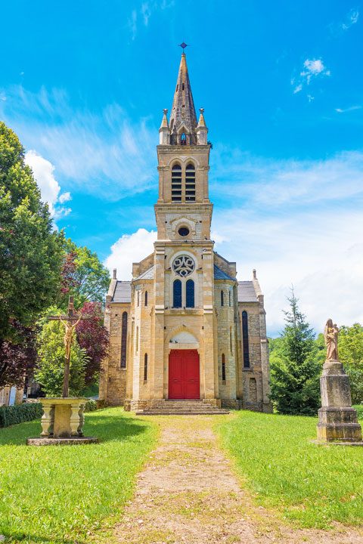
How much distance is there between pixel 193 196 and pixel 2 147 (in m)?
16.7

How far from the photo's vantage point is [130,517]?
20.0 feet

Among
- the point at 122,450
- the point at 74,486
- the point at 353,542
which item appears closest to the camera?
the point at 353,542

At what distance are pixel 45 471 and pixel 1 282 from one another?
8325 millimetres

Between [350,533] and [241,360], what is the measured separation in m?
26.2

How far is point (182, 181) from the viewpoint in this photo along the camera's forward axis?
3102cm

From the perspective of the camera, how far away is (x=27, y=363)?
20438 mm

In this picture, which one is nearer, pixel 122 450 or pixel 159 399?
pixel 122 450

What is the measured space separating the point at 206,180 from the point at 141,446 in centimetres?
2259

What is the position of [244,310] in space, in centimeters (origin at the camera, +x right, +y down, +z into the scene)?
(565, 342, 3678)

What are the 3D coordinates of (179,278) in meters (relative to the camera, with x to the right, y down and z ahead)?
(-0.13, 0.44, 28.45)

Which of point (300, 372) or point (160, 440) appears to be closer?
point (160, 440)

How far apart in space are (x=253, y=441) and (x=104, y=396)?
2323cm

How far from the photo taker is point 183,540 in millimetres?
5344

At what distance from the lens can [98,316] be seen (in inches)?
1213

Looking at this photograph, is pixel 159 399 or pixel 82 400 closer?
pixel 82 400

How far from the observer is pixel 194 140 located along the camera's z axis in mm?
32562

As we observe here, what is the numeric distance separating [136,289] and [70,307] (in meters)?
14.8

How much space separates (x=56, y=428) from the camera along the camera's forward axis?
1324cm

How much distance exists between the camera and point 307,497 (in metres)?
6.76

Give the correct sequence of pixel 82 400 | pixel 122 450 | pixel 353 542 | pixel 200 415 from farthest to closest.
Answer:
pixel 200 415, pixel 82 400, pixel 122 450, pixel 353 542

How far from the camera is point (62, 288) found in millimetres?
19734

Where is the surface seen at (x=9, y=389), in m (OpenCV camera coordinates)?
(-12.58, 8.60, 30.06)
